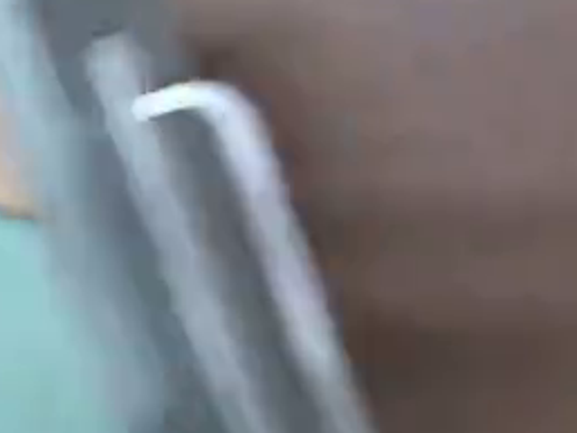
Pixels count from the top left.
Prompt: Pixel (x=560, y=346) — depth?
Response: Roughly 51.7 cm from the viewpoint.

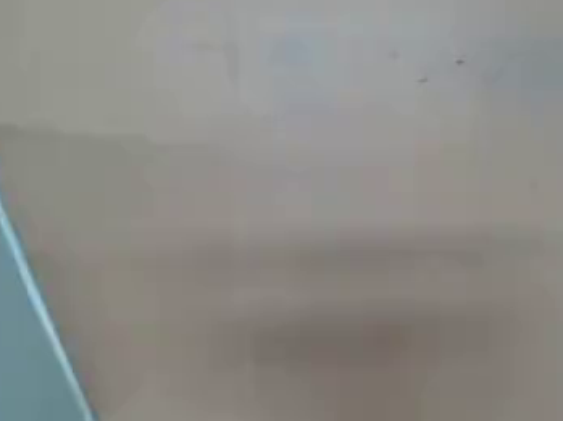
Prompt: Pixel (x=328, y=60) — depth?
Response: Roughly 59.4 cm from the viewpoint.

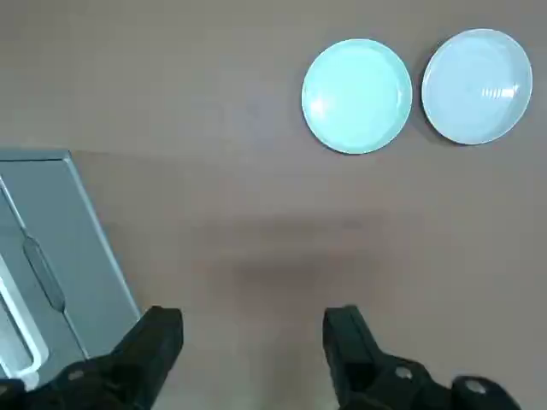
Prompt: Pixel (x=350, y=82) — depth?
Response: Roughly 55.8 cm from the viewpoint.

